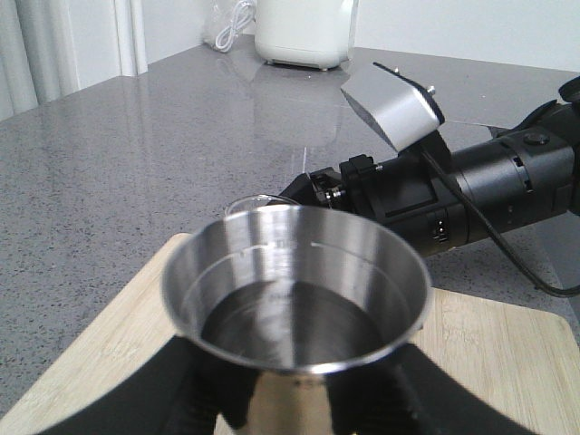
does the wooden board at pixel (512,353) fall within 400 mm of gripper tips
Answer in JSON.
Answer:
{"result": true}
